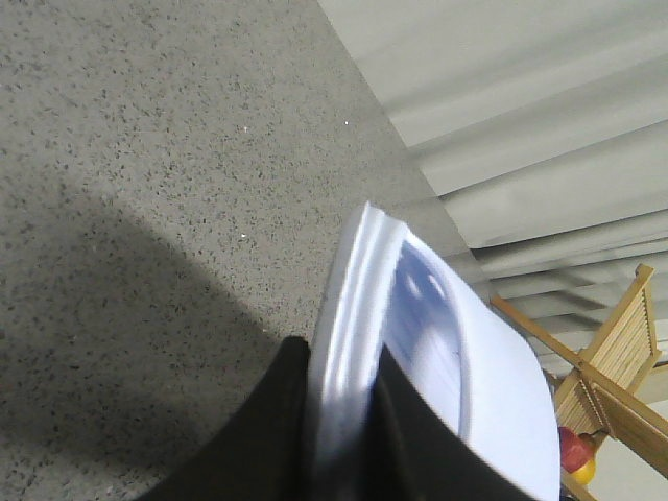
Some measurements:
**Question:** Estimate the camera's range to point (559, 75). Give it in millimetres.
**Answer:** 620 mm.

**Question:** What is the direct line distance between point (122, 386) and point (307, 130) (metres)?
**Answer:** 0.276 m.

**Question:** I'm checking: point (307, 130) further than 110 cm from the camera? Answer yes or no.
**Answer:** No.

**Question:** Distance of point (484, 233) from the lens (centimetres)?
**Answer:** 89.4 cm.

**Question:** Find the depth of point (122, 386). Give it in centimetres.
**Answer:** 22.5 cm.

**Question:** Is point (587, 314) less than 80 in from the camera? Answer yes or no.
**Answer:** Yes.

